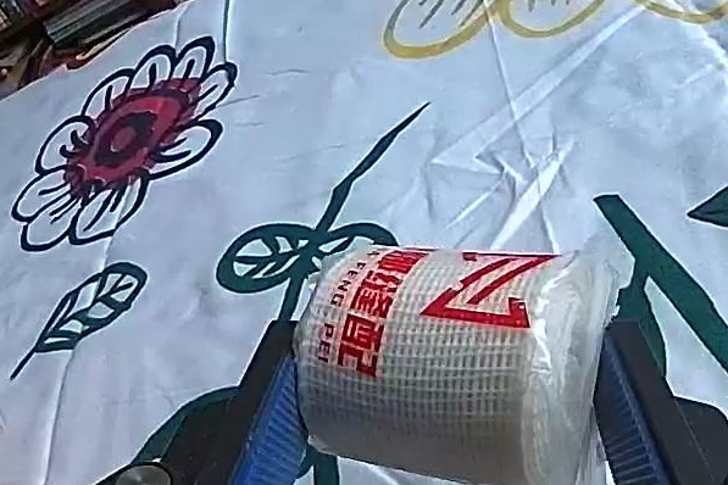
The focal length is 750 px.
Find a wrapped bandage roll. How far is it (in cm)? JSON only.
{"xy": [456, 358], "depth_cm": 9.8}
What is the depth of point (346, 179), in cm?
25.9
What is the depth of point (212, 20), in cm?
40.8
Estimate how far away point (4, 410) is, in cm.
23.3
